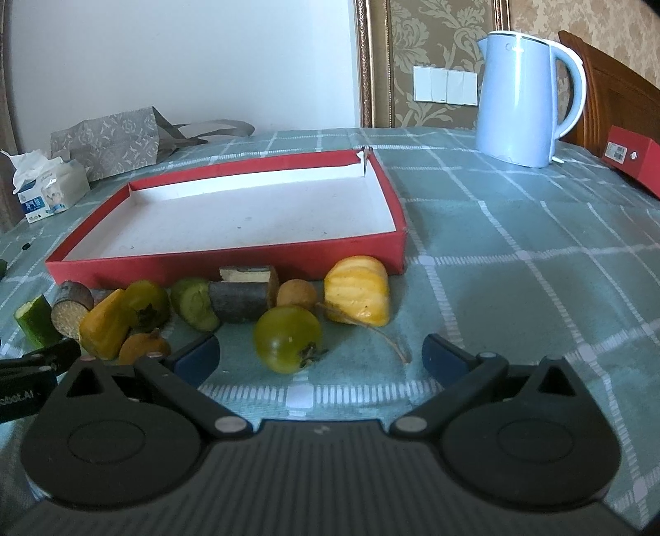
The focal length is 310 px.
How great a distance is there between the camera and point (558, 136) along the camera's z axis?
37.9cm

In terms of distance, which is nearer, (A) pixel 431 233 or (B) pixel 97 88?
(A) pixel 431 233

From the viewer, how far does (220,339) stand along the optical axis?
17.3 cm

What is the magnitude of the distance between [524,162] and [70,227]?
71.7 centimetres

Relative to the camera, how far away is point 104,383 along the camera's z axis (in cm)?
6.1

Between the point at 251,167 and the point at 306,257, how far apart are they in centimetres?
20.5

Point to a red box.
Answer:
(631, 159)

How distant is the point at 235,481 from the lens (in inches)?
1.58

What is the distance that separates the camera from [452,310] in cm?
18.0

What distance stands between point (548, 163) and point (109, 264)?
629mm

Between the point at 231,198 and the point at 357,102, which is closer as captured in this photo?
the point at 231,198

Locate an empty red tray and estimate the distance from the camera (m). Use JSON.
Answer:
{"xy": [231, 260], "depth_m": 0.195}

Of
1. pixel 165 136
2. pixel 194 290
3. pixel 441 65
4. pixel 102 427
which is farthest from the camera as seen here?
pixel 441 65

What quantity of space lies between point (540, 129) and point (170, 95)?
0.877 meters

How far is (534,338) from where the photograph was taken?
5.99 inches

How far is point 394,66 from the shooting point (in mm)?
598

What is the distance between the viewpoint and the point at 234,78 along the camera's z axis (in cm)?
67.8

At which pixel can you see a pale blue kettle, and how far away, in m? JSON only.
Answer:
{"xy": [524, 95], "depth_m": 0.363}

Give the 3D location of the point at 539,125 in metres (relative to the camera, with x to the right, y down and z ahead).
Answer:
(0.360, -0.226, 0.376)

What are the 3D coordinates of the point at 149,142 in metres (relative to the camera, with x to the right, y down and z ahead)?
(-0.330, -0.231, 0.491)
